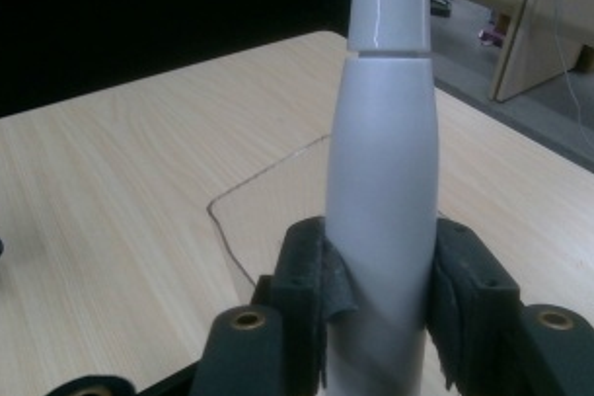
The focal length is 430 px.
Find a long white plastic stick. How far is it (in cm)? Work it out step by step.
Location: (380, 198)
Edge pixels: (325, 220), (434, 224)
Span in the image = sqrt((434 - 325)**2 + (224 - 220)**2) = 109 px
Physical span ~ 2.3 cm
Distance from the camera = focal length * physical span / span in the image = 430 * 2.3 / 109 = 9.1 cm
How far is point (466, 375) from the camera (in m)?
0.076
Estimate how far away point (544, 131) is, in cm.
173.1
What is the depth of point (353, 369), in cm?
9.7
